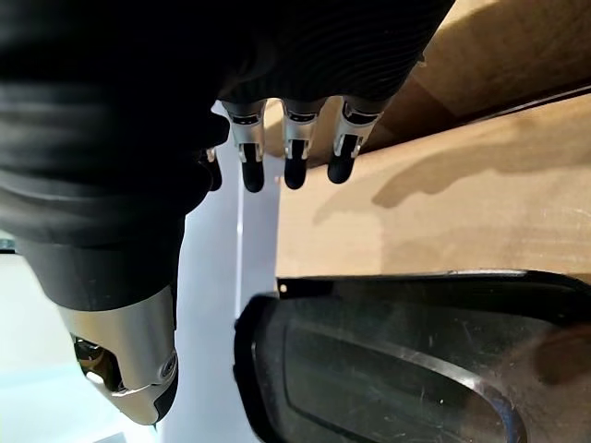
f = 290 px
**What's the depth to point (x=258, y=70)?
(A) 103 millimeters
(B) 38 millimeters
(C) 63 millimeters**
(C) 63 millimeters

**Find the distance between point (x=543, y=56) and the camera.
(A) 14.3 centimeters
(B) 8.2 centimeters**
(A) 14.3 centimeters

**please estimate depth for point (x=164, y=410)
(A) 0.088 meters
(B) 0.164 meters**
(A) 0.088 meters

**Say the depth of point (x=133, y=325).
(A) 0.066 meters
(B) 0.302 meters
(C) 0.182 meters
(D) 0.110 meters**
(A) 0.066 meters

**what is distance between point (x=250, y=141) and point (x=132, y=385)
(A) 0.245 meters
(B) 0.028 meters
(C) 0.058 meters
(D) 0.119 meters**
(D) 0.119 meters

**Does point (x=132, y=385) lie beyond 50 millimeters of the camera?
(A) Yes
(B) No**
(A) Yes

